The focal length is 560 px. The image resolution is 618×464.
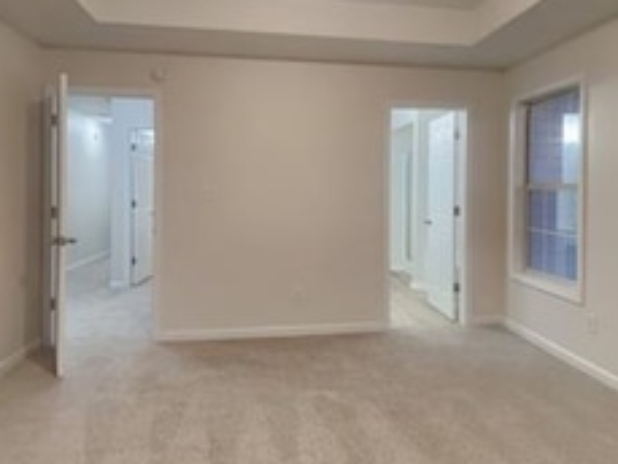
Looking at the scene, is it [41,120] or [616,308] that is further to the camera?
[41,120]

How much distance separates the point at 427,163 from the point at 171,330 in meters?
3.44

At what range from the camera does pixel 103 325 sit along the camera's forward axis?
503cm

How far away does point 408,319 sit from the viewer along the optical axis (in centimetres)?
515

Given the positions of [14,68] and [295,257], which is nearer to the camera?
[14,68]

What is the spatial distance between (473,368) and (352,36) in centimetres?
245

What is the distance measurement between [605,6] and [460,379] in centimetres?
242

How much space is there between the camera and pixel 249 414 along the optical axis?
3.07 m

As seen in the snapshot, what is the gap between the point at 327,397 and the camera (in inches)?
129

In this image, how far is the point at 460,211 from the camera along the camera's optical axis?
4.93 metres

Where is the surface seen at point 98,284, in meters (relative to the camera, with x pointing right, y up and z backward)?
(-2.55, -0.63, -7.07)

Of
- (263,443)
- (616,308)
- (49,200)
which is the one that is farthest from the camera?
(49,200)

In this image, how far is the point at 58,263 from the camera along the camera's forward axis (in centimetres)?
374

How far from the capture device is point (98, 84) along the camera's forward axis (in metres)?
4.33

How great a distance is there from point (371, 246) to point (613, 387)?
2.09 metres

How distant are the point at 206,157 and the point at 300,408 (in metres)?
2.21

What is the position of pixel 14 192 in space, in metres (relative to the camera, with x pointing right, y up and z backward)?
(-1.98, 0.27, -3.91)

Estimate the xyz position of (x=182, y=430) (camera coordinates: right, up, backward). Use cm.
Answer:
(-62, -99, -288)

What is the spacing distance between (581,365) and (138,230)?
525cm

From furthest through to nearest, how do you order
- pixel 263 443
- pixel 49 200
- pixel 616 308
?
pixel 49 200 > pixel 616 308 > pixel 263 443

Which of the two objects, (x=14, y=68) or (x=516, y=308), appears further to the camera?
(x=516, y=308)

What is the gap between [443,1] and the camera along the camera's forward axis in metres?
3.85

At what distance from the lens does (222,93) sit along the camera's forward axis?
4461mm
